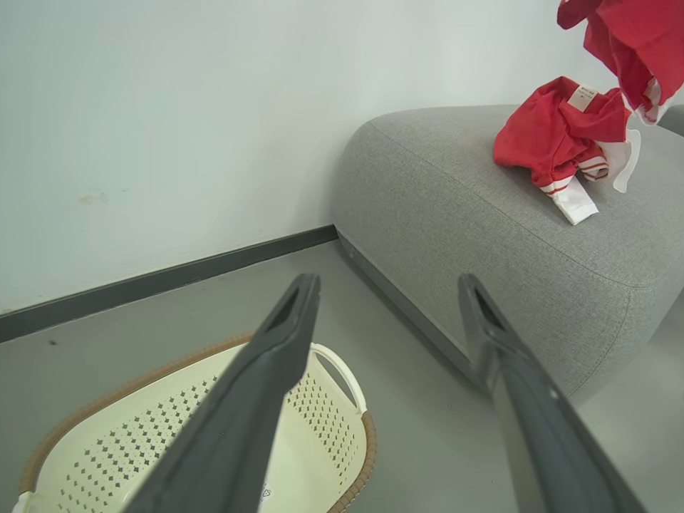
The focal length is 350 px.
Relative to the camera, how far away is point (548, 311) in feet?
1.276

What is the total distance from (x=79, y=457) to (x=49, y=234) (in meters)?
0.326

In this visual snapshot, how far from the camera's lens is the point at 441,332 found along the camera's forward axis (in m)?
0.542

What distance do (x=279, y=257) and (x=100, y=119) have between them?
404 millimetres

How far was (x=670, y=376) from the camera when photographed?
0.651 meters

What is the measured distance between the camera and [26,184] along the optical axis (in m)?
0.479

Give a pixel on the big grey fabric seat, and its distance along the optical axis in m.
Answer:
[469, 227], 0.457 m

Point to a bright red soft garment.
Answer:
(640, 50)

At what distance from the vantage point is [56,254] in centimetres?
55.2

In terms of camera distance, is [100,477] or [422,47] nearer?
[100,477]

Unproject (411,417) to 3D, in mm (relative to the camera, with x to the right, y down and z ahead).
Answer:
(115, 265, 546)

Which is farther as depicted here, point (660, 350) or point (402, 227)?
point (660, 350)

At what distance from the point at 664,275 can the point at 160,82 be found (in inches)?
27.55

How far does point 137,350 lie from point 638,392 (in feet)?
3.091

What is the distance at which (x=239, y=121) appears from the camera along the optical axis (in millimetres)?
582

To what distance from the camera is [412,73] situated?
2.304 ft

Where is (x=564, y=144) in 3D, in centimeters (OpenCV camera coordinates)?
(28.1, -14.3, 40.9)

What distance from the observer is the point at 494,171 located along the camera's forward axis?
47.7 centimetres

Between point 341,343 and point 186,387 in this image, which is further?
point 341,343
